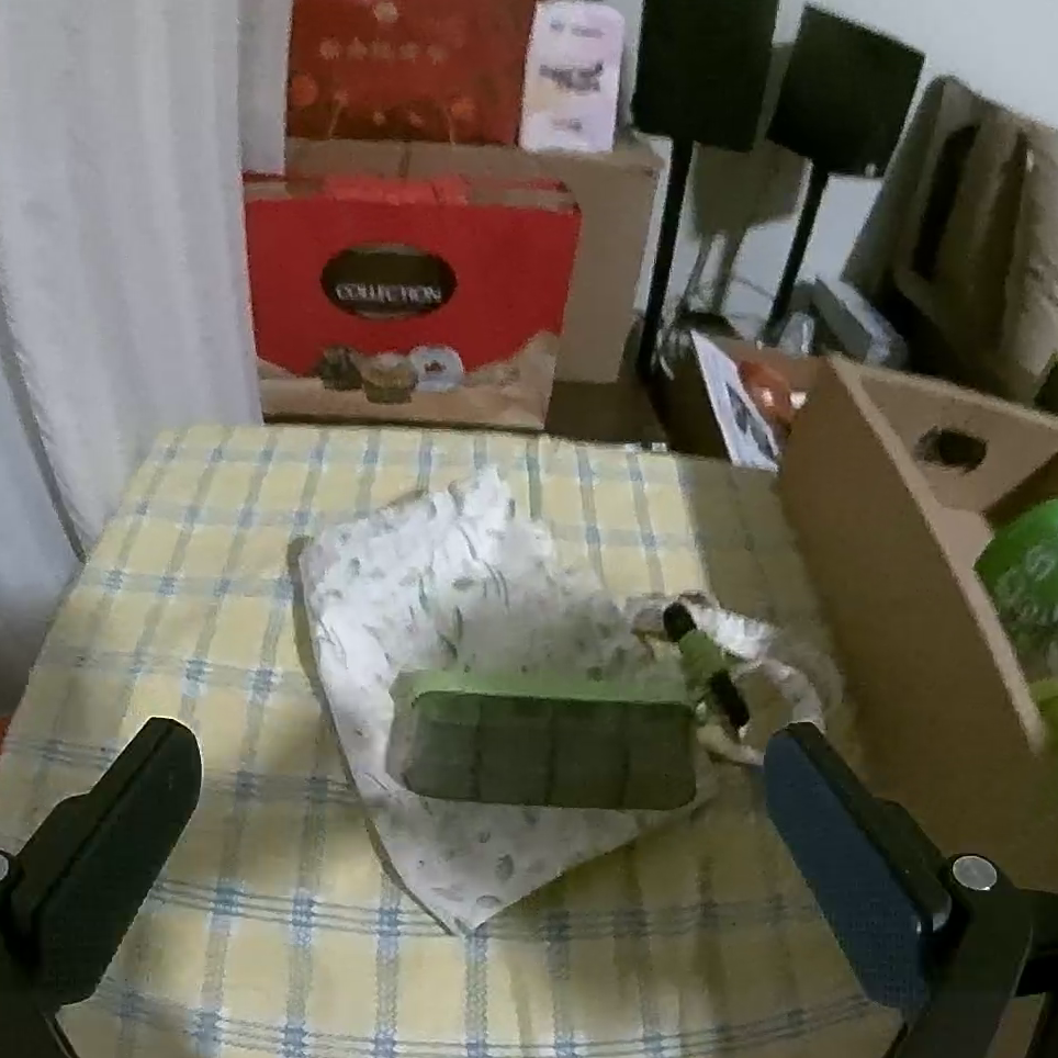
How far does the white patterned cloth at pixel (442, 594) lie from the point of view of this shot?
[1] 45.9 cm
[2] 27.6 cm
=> 2
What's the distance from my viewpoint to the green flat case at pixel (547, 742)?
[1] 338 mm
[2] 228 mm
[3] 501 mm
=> 2
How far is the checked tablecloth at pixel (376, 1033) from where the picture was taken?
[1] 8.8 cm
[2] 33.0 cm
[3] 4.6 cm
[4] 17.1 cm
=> 4
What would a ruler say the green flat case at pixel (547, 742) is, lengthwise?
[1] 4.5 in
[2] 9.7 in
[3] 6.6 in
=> 1
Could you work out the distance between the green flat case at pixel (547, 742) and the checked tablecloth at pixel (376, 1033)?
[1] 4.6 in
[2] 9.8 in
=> 1
